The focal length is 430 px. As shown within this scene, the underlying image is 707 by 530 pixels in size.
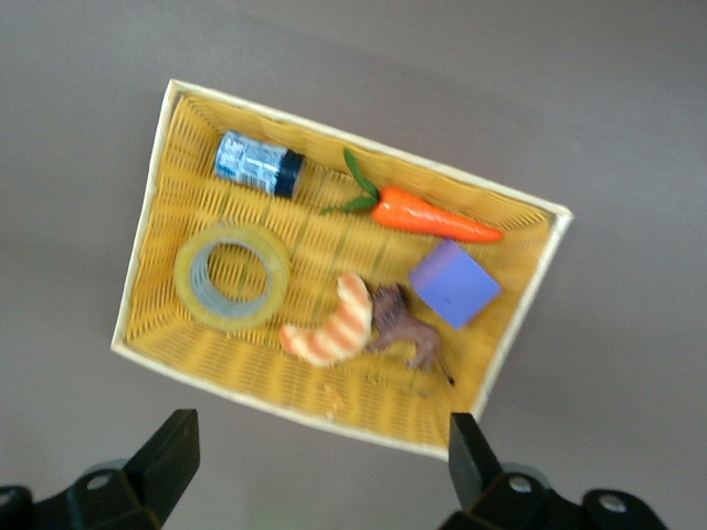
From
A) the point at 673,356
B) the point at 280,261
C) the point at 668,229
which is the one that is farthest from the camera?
the point at 673,356

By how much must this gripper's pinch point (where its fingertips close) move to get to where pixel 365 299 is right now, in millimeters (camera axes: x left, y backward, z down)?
(-20, -299, -24)

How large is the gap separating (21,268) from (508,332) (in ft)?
1.788

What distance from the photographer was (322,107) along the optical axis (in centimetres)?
44.5

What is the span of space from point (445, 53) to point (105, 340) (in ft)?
1.644

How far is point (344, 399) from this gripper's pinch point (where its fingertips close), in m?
0.327

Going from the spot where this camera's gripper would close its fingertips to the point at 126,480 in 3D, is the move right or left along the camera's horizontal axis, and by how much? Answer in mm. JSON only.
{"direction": "left", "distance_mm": 49}

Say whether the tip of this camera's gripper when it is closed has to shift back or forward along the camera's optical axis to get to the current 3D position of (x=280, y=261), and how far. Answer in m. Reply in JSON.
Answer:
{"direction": "forward", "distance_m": 0.274}

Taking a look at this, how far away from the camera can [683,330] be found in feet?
1.632

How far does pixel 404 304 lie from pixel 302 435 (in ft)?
0.720

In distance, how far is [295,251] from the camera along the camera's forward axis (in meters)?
0.478

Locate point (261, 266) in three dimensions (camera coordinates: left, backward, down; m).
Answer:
(0.107, -0.481, 0.000)

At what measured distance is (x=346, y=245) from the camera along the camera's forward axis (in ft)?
1.561

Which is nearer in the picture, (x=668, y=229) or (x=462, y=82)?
(x=462, y=82)

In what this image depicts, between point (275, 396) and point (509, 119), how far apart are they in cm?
38.5

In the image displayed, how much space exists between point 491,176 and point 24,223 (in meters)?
0.519

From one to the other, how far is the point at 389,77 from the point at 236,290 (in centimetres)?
28.5

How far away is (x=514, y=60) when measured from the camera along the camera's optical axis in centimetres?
43.3

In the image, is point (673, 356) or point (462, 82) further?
point (673, 356)

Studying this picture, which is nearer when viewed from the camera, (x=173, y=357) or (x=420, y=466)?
(x=173, y=357)

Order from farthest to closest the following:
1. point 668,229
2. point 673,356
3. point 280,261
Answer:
1. point 673,356
2. point 668,229
3. point 280,261

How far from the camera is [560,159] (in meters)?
0.455

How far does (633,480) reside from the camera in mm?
543

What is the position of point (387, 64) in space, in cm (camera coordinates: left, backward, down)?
(-3.2, -43.5, -20.7)

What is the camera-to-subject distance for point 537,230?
43.0cm

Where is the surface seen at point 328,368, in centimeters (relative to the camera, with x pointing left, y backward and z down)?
(3.2, -50.3, 11.9)

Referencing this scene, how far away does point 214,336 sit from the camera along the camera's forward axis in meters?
0.493
